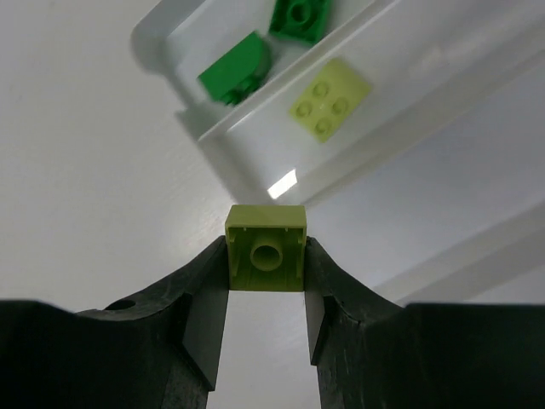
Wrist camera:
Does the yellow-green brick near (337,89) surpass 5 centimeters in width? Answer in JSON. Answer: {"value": false}
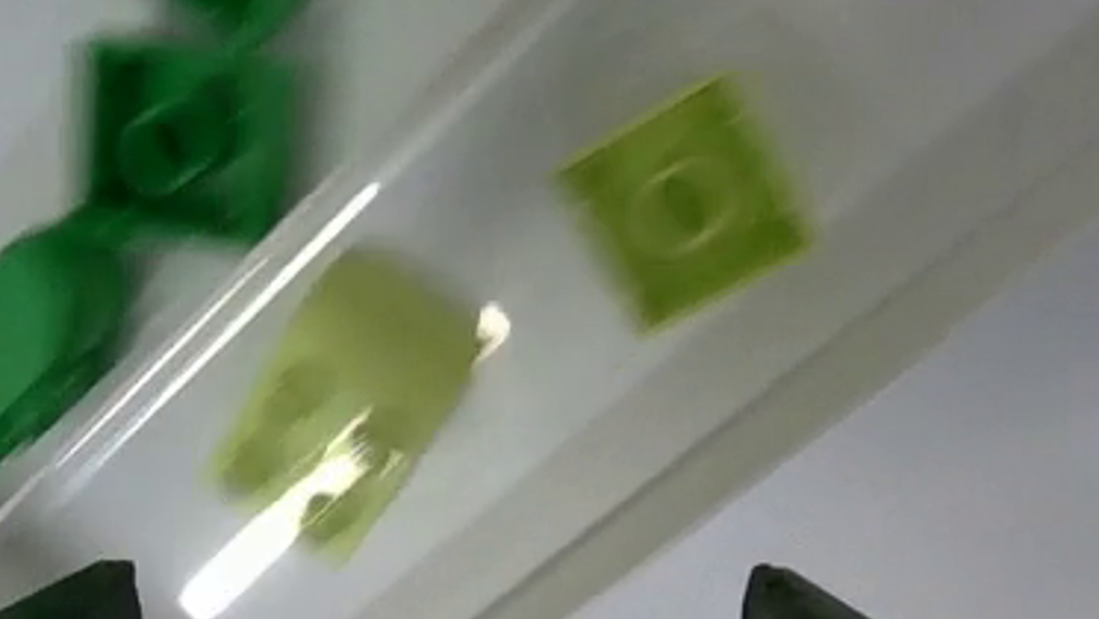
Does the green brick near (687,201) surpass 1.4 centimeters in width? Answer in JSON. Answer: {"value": true}
